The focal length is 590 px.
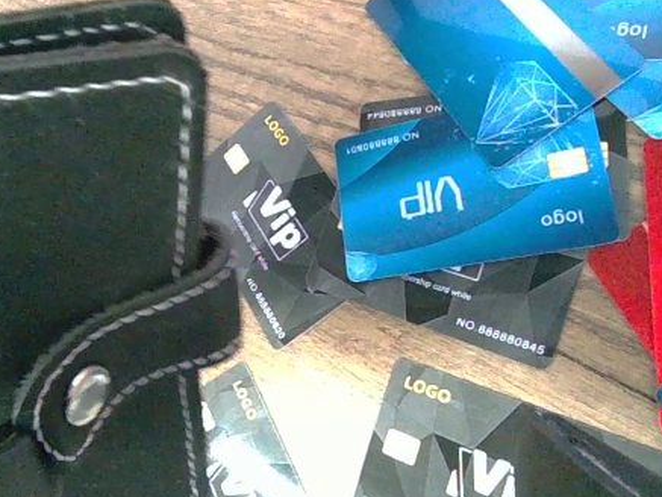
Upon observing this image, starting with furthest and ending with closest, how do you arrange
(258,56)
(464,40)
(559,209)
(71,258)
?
(258,56)
(464,40)
(559,209)
(71,258)

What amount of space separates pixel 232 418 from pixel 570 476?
0.518 feet

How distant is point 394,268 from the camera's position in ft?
0.670

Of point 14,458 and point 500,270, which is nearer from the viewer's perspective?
point 14,458

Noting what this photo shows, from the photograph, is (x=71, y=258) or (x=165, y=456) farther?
(x=165, y=456)

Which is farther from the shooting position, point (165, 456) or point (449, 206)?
point (449, 206)

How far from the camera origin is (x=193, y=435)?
0.297ft

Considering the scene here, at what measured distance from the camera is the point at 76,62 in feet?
0.190

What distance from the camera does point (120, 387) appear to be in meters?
0.079

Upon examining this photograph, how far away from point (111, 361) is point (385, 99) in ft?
0.545

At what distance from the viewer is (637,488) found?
7.2cm

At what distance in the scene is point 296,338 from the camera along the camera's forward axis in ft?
0.712

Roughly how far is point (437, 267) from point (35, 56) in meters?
0.157

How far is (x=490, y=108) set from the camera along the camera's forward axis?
0.659ft

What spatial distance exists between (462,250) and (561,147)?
4.4 cm

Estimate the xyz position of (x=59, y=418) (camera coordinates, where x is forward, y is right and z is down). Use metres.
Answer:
(0.078, -0.037, 0.023)

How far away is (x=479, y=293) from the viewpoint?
0.194 meters

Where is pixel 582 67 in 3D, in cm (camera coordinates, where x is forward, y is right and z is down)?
(19.2, 7.9, -5.7)

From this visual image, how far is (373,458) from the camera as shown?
0.199m

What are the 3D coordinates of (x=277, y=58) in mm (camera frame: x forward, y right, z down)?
(240, -22, -78)

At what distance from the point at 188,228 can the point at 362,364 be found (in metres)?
0.143

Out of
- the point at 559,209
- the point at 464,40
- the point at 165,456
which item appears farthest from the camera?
the point at 464,40

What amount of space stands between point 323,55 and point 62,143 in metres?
0.185
